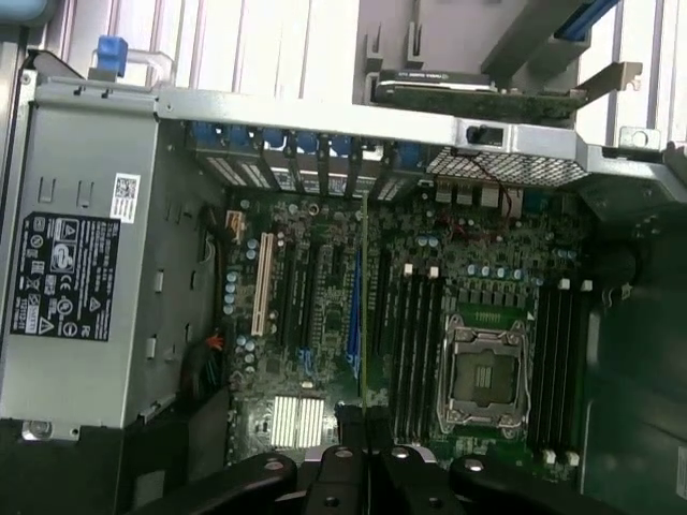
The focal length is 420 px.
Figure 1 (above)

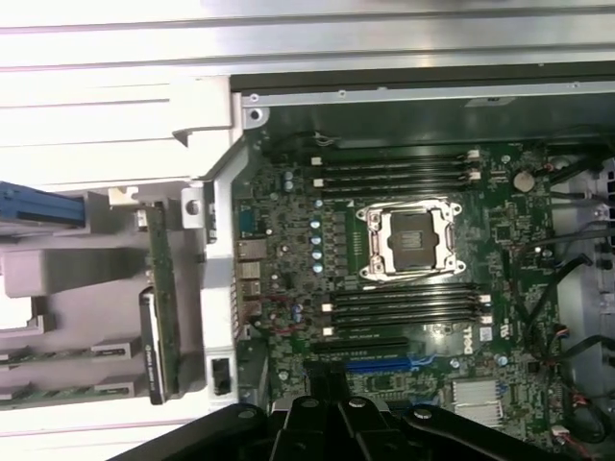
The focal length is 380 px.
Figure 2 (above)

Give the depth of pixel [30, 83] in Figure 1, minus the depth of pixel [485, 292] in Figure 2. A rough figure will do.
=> -0.14 meters
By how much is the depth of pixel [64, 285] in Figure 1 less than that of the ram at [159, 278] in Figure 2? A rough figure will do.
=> 0.08 meters
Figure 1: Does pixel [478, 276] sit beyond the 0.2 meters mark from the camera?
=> Yes
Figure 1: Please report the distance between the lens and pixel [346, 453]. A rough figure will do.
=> About 0.11 meters
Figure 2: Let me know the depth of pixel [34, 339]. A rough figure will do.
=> About 0.36 meters
